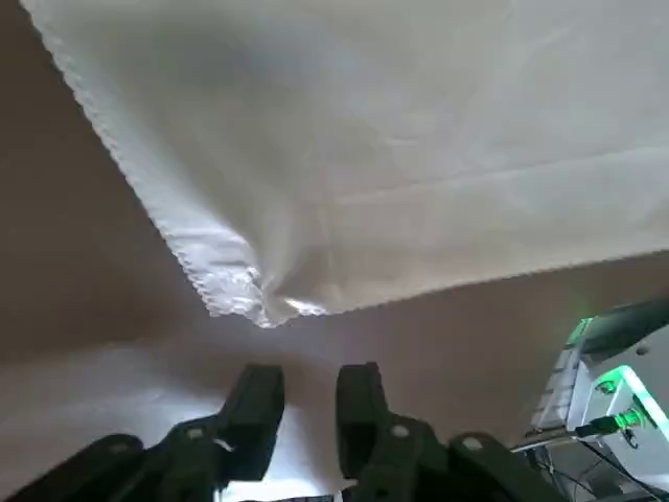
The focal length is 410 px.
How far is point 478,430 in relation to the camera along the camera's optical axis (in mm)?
435

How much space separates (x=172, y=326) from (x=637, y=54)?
0.927ft

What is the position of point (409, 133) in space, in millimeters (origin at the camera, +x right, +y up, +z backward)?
(33, 57, -189)

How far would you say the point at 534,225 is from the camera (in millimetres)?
242

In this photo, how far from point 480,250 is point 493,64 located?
111mm

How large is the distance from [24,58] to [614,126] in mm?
260

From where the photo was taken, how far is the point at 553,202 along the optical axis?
0.760 feet

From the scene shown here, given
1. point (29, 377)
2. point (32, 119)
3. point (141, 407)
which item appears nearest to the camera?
point (32, 119)

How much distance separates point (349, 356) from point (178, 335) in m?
0.122

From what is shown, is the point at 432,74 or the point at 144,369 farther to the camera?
the point at 144,369

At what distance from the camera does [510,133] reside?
0.648 ft

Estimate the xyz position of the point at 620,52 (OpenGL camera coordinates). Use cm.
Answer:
(12.5, 9.0, -17.8)

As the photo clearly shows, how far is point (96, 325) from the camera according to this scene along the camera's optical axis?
242mm

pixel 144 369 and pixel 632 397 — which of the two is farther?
pixel 632 397

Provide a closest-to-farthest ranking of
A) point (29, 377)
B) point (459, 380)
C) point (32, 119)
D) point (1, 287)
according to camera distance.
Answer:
point (32, 119) → point (1, 287) → point (29, 377) → point (459, 380)

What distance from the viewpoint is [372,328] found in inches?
11.23

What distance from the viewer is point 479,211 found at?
22.8cm

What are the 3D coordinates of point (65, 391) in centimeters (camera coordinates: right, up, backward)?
(-19.0, -9.5, -28.0)

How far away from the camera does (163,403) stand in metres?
0.307

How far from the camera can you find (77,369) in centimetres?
26.6

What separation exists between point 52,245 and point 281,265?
0.115 metres

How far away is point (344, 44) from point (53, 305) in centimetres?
20.9

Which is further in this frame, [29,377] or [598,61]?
[29,377]
